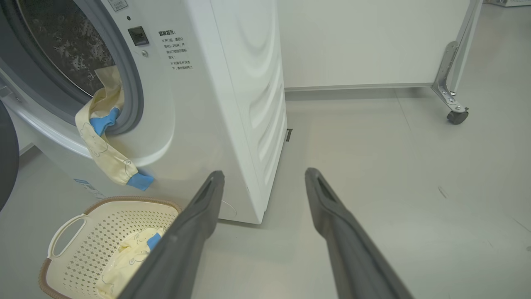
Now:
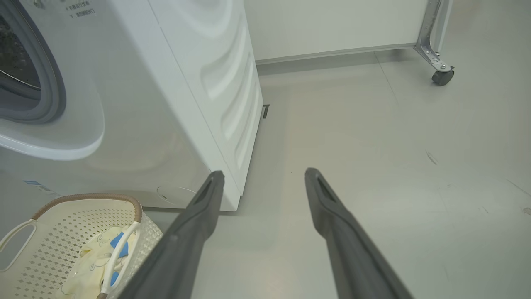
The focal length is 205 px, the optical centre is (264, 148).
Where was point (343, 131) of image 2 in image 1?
[360, 160]
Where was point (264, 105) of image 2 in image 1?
[288, 129]
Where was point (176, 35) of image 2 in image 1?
[238, 80]
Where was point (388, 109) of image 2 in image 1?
[404, 143]
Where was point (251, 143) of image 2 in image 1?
[276, 163]
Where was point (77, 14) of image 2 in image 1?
[178, 67]
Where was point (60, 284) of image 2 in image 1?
[98, 274]
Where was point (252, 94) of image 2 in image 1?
[279, 120]
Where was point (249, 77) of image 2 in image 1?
[279, 106]
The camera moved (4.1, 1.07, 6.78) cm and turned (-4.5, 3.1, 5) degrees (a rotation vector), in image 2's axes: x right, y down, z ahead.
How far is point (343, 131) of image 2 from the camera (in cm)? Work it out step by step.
Same point in image 1: (360, 160)
Lens distortion: small
Corrected for the turn = (360, 160) rotated by (4.5, -3.1, -5) degrees = (347, 136)
Shift in y = 136 - 131 = 5 px, too small to triangulate
Depth by eye ≈ 61.5 cm
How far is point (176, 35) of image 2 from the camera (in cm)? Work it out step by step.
Same point in image 1: (238, 80)
Lens distortion: small
Corrected for the turn = (238, 80) rotated by (4.5, -3.1, -5) degrees = (219, 64)
Shift in x = 219 - 176 = 43 px
Pixels from centre = 219 - 264 = -45 px
Depth = (focal length · move right - pixels from centre · move ahead) / shift = (205 · 4.1 - (-45) · 6.78) / 43 = (840.5 - (-305.1)) / 43 = 1145.6 / 43 = 26.6 cm
